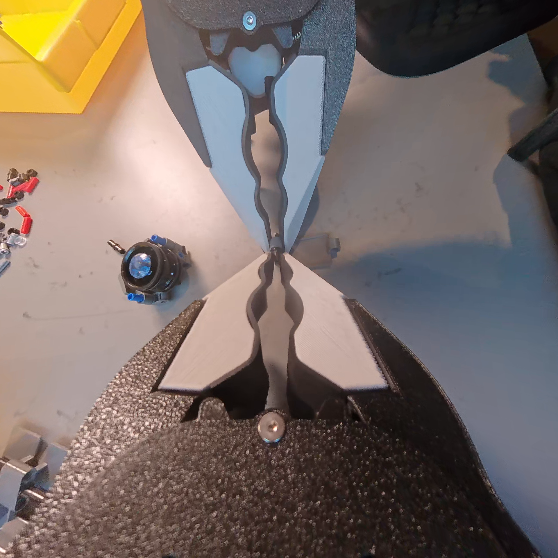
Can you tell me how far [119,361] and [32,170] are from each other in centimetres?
22.2

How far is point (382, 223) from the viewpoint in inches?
6.64

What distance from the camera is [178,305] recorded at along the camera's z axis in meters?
0.170

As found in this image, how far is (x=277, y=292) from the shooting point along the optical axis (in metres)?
0.163

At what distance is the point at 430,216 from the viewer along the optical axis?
165 millimetres

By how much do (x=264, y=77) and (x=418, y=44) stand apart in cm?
16.5

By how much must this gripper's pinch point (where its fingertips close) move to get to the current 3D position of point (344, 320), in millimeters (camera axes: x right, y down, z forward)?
(24, 30, -67)

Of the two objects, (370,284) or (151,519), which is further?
(370,284)

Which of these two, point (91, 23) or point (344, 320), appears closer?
point (344, 320)

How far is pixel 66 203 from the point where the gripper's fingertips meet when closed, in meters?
0.214

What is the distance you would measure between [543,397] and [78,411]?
0.909ft

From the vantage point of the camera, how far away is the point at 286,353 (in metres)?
0.150

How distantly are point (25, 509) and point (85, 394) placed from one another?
63mm

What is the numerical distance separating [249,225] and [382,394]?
116 millimetres

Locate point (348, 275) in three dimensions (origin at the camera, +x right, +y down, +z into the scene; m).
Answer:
(0.047, -0.002, 0.160)

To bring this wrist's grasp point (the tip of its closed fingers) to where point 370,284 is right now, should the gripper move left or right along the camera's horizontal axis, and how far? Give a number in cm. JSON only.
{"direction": "right", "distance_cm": 6.1}

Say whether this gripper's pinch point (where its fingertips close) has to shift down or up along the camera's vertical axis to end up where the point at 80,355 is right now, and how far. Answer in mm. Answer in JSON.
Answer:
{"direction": "down", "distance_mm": 69}

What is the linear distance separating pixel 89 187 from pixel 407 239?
0.278 meters

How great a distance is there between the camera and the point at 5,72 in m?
0.215

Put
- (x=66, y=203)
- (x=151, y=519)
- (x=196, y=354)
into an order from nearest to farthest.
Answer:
(x=151, y=519), (x=196, y=354), (x=66, y=203)

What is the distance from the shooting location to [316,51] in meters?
0.107

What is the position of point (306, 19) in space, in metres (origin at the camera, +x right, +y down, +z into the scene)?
(0.012, -0.112, 0.101)

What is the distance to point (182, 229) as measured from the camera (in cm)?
19.1

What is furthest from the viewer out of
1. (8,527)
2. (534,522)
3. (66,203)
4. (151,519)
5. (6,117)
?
(6,117)

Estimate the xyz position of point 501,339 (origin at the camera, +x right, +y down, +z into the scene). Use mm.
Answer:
(129, 35, 136)

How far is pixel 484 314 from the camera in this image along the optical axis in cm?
14.1

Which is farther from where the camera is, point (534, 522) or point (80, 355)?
point (80, 355)
